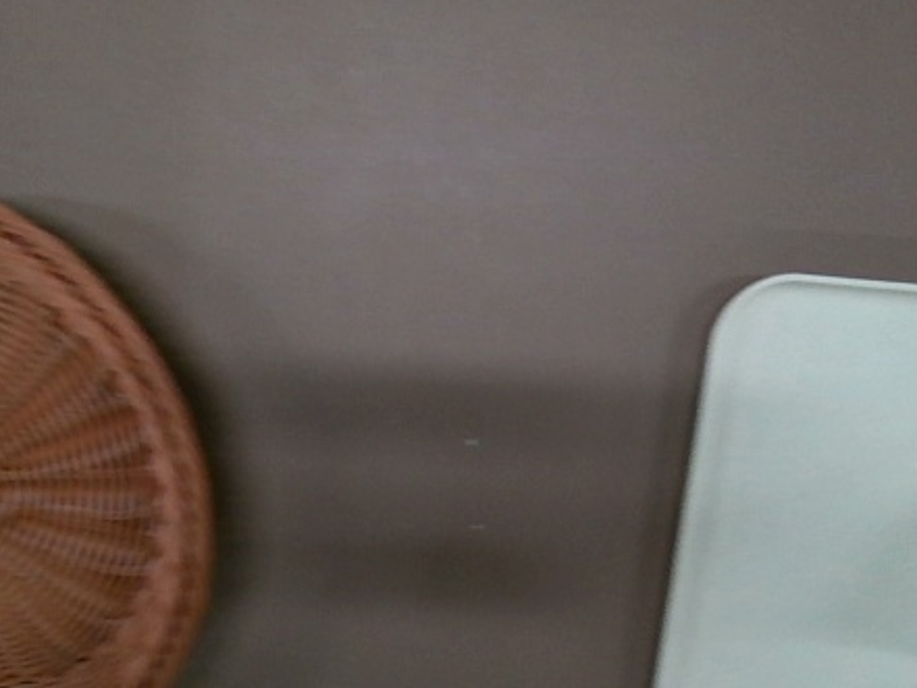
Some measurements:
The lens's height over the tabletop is 0.381 m.
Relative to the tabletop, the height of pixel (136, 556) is 0.016 m.
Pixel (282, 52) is 0.000 m above the tabletop.
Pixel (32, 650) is 0.016 m above the tabletop.
